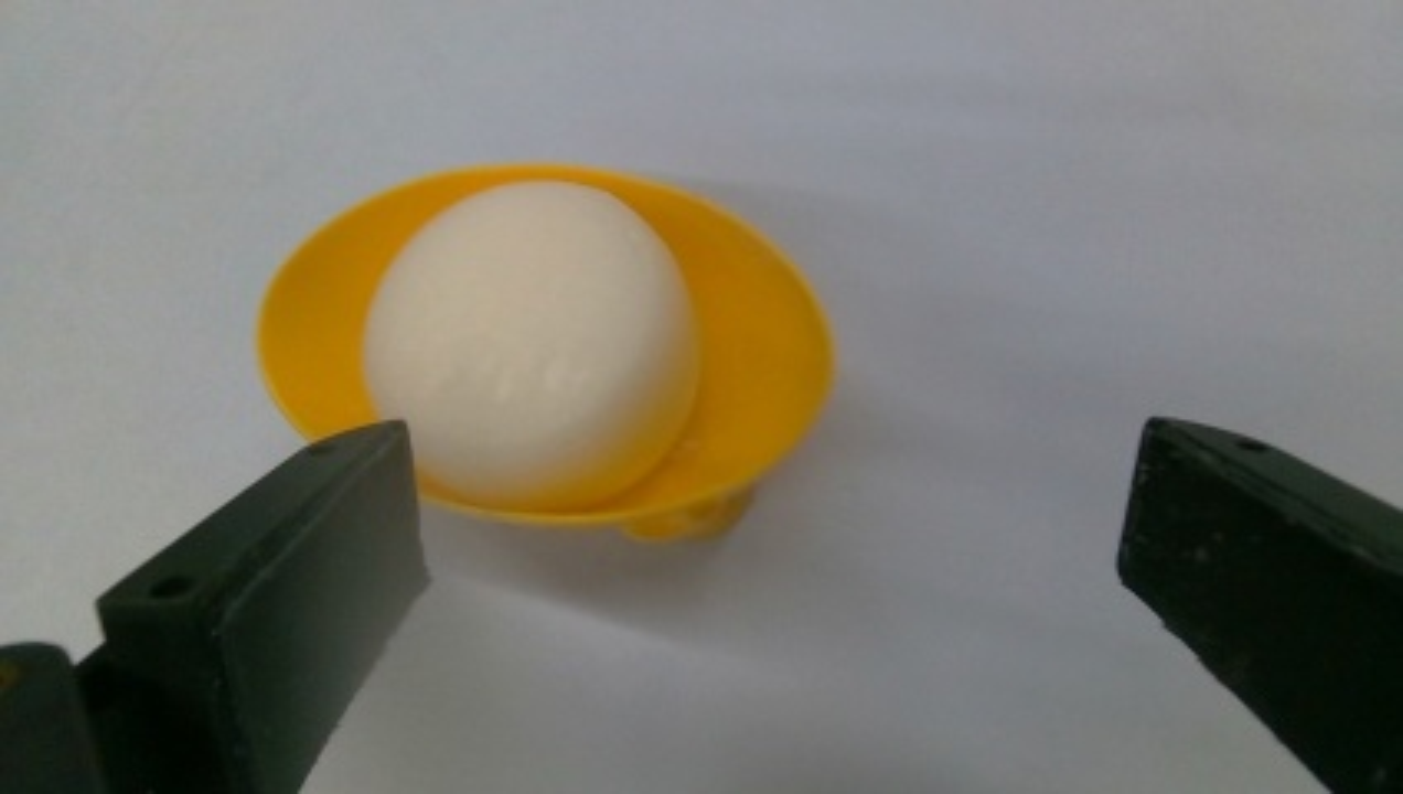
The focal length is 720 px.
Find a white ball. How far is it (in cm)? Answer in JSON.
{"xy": [527, 325], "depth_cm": 13.2}
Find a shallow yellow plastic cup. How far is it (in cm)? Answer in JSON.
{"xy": [766, 342], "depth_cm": 14.8}
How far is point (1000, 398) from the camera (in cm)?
17.4
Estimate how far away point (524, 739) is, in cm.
17.1
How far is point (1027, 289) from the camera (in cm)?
18.1
